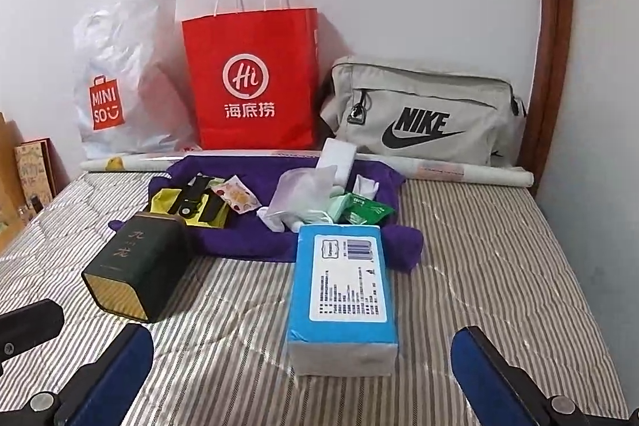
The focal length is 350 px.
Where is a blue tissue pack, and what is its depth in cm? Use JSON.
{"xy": [341, 331], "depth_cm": 27.0}
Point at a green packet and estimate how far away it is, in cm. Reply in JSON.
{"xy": [360, 209], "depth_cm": 44.3}
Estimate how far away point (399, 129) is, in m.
0.57
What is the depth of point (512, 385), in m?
0.07
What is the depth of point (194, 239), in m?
0.42
